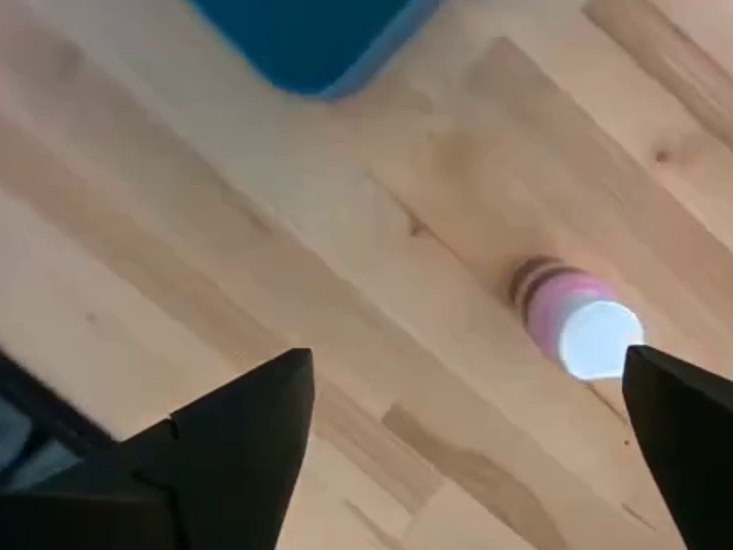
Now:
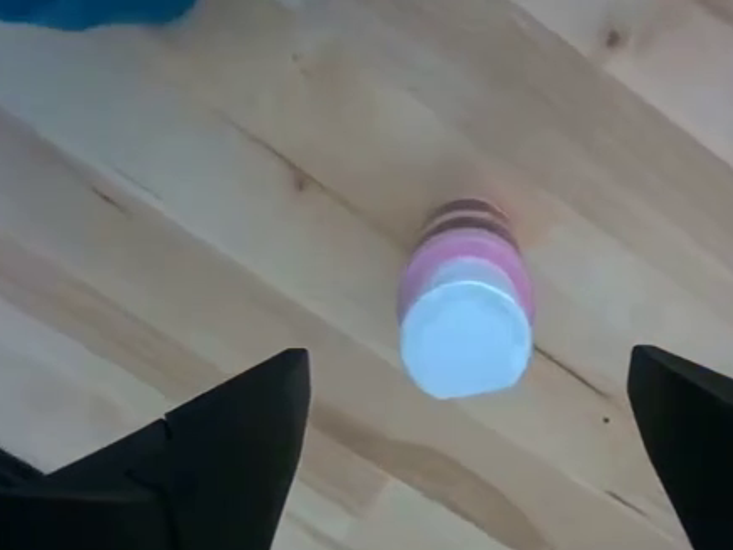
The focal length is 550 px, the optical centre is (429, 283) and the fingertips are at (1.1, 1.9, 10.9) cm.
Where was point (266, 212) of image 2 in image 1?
[384, 248]
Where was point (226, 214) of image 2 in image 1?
[351, 245]
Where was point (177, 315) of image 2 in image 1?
[290, 321]
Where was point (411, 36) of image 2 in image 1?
[520, 133]
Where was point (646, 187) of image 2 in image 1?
[675, 264]
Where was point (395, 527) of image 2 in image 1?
[445, 527]
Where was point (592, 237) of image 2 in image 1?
[633, 296]
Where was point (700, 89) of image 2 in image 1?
[718, 200]
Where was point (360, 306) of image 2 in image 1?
[448, 332]
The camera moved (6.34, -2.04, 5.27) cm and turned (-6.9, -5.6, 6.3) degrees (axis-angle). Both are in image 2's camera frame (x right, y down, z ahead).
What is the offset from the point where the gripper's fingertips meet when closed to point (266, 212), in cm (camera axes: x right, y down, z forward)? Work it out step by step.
In image 1: (384, 248)
Lens distortion: small
Without the rotation = (384, 248) rotated by (6.9, 5.6, -6.3) degrees = (430, 183)
Parallax in x = 430 − 266 = 164 px
Pixels from centre = 430 − 429 = 1 px
Depth = (focal length × move right − pixels from centre × move ahead) / parallax = (550 × 6.34 − 1 × 5.27) / 164 = (3487 − 5.27) / 164 = 3481.73 / 164 = 21.2 cm
Right of the camera = (x − centre x) × depth / focal length = (266 − 429) × 21.2 / 550 = -6.3 cm
Down from the camera = (y − centre y) × depth / focal length = (212 − 283) × 21.2 / 550 = -2.7 cm
From the fingertips = (right, down, depth) − fingertips = (-6.3, -2.7, 21.2) − (1.1, 1.9, 10.9) = (-7.4, -4.6, 10.3) cm
Would closing now pinch that exact spot? no
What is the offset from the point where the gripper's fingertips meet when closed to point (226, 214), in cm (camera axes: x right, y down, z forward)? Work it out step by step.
In image 1: (351, 245)
Lens distortion: small
Without the rotation = (351, 245) rotated by (6.9, 5.6, -6.3) degrees = (397, 184)
Parallax in x = 397 − 226 = 171 px
Pixels from centre = 397 − 429 = -32 px
Depth = (focal length × move right − pixels from centre × move ahead) / parallax = (550 × 6.34 − (-32) × 5.27) / 171 = (3487 − (-168.64)) / 171 = 3655.64 / 171 = 21.4 cm
Right of the camera = (x − centre x) × depth / focal length = (226 − 429) × 21.4 / 550 = -7.9 cm
Down from the camera = (y − centre y) × depth / focal length = (214 − 283) × 21.4 / 550 = -2.7 cm
From the fingertips = (right, down, depth) − fingertips = (-7.9, -2.7, 21.4) − (1.1, 1.9, 10.9) = (-9.0, -4.6, 10.5) cm
Would closing now pinch that exact spot? no
